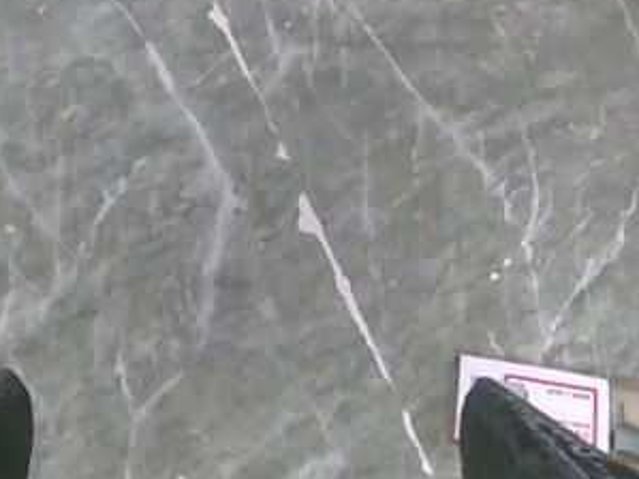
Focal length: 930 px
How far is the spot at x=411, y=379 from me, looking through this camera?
Roughly 16.3 in from the viewpoint.
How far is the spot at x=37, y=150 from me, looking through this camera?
Roughly 17.1 in from the viewpoint.
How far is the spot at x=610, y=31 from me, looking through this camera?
Roughly 20.1 in from the viewpoint.
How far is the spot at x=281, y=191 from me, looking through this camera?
Roughly 17.5 in from the viewpoint.
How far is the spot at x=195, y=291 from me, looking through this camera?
Roughly 16.4 in from the viewpoint.
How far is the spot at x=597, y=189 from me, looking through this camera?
Roughly 18.5 in from the viewpoint.
